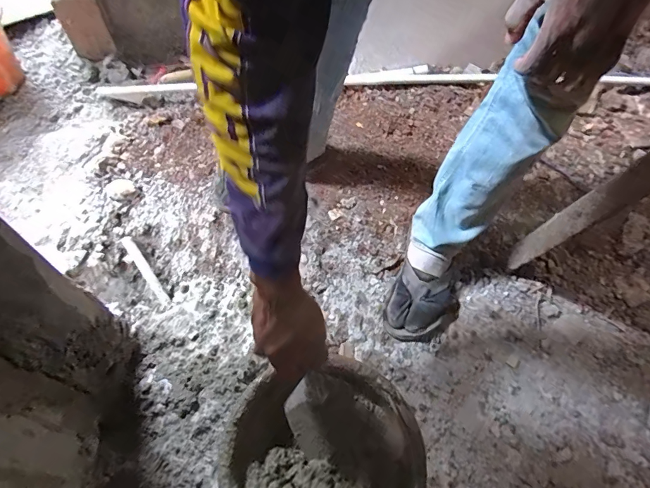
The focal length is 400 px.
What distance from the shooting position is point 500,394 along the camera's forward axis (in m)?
0.709

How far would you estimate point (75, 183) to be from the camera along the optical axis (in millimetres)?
891

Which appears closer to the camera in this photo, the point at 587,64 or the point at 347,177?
the point at 587,64

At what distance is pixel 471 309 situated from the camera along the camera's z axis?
2.586 ft

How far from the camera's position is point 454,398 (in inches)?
27.10

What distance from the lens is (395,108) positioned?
1.000 m

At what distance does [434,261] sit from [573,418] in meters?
0.361

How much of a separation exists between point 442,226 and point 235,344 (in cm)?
43.4

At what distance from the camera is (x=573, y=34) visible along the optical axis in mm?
386

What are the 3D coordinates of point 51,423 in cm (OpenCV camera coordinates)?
(-32.5, 21.3, 48.0)

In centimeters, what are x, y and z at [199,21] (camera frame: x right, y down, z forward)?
(-9.2, -16.2, 29.1)

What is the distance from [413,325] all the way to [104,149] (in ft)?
2.538

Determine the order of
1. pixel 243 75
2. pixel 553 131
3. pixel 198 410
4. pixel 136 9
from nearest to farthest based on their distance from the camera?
pixel 243 75, pixel 553 131, pixel 198 410, pixel 136 9

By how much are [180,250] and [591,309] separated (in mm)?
856

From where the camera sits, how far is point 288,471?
0.537 m

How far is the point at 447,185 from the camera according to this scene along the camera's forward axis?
67.1cm

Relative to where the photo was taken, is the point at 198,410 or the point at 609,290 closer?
the point at 198,410

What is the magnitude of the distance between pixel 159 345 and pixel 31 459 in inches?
13.65

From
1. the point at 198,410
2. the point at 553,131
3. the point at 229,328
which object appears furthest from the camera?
the point at 229,328

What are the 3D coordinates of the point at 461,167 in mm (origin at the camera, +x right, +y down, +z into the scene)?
(219, -123, 646)

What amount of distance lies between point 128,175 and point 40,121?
0.316 m

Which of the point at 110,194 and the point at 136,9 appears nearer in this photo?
the point at 110,194

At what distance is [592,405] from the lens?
28.36 inches
